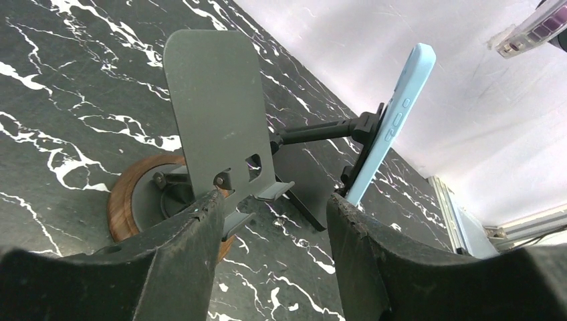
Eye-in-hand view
Input: Seen from the camera, would moving rightward make the gripper's sideways miss of the blue phone worse?
Output: no
Input: If an object sitting exactly at the photo's centre swapped places with the blue phone, which way would the blue phone move, left or right?
Output: left
